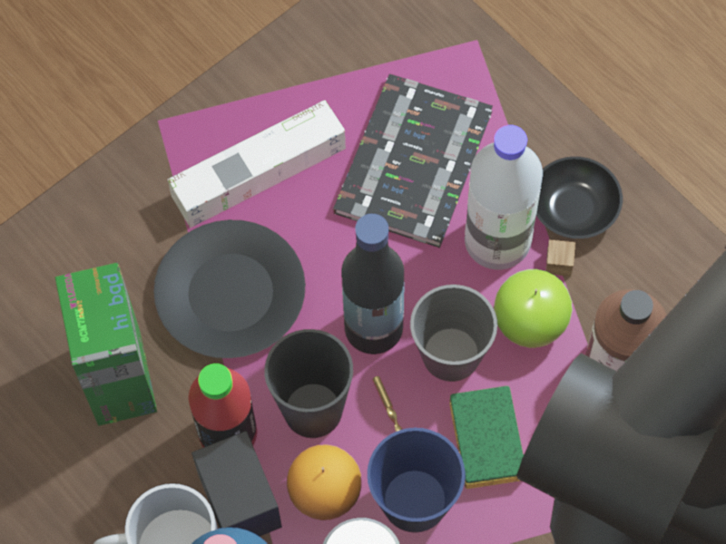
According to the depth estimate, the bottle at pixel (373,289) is 172 cm from the camera.
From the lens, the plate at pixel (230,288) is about 188 cm away.
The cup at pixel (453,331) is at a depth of 186 cm.
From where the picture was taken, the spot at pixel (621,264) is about 189 cm away.
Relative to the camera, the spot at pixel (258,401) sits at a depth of 183 cm.
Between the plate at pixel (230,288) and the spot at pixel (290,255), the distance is 7 cm.
